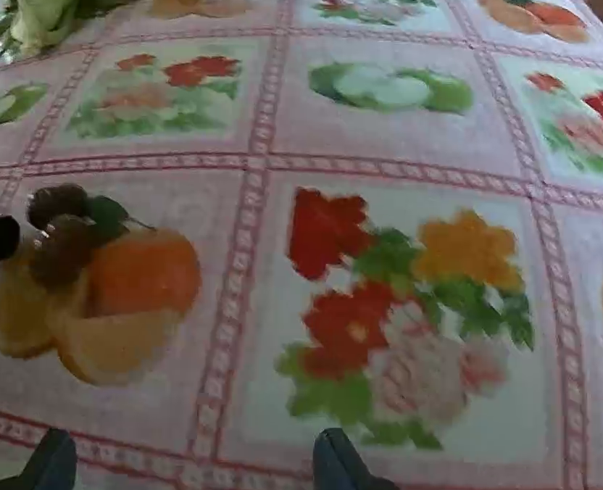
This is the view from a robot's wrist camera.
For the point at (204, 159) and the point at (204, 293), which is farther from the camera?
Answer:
The point at (204, 159)
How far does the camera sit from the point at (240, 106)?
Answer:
204 mm
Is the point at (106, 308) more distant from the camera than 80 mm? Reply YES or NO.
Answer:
YES
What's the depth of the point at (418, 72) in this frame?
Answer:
220 mm
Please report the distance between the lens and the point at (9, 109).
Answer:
224 mm
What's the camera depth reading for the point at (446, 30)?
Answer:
249 mm
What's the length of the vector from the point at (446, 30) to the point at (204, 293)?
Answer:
225 mm
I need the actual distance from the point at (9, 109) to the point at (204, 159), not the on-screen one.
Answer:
148 mm
